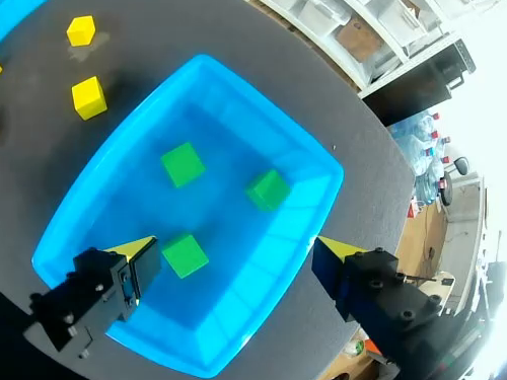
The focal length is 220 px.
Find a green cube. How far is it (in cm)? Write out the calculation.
Position in the image: (184, 166)
Opposite edges: (167, 173), (197, 156)
Apparent size = √((197 - 167)² + (173 - 156)²) = 34 px
True size ≈ 2.9 cm
Depth = focal length × true size / apparent size = 220 × 2.9 / 34 = 18.8 cm
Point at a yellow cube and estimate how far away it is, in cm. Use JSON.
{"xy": [89, 101], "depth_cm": 16.2}
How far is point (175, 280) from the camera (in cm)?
17.7
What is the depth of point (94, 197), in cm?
14.1
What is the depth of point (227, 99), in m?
0.18
